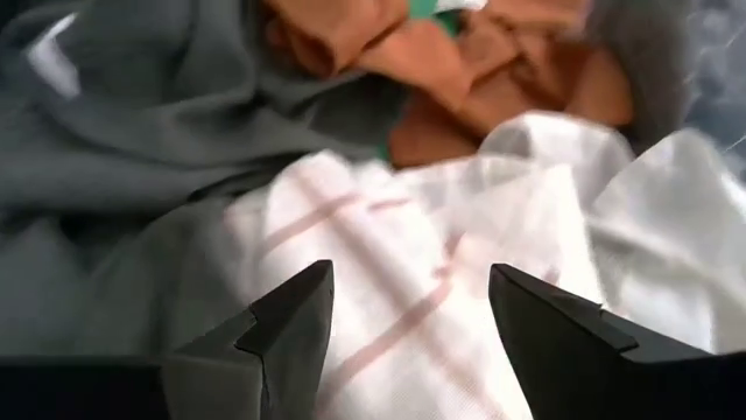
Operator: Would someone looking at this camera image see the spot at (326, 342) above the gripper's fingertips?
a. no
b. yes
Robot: a
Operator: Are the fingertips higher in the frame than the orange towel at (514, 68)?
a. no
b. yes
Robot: a
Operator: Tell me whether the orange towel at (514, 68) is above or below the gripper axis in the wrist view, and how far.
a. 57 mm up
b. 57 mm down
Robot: a
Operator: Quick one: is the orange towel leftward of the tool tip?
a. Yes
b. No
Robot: b
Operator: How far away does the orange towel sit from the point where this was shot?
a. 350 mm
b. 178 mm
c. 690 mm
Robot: a
